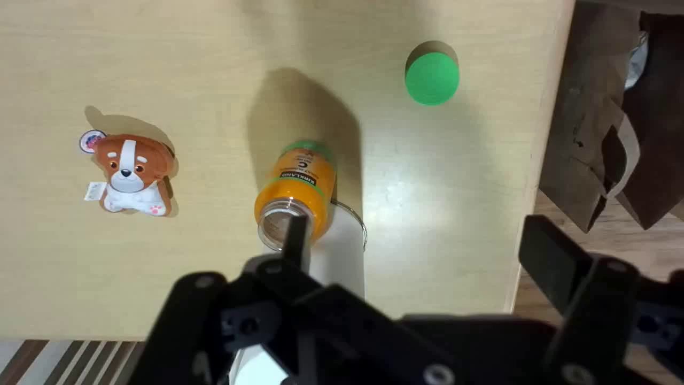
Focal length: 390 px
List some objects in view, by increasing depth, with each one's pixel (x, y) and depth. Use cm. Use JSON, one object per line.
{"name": "orange vitamin bottle", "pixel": [301, 182], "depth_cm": 47.2}
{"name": "green bottle cap", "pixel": [433, 78], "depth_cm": 51.2}
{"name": "brown paper bag", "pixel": [592, 153], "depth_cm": 52.6}
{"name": "white cylindrical container", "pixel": [336, 257], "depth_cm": 53.2}
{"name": "plush dog toy", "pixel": [135, 167], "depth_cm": 56.9}
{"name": "brown paper bag", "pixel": [654, 105], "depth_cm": 60.8}

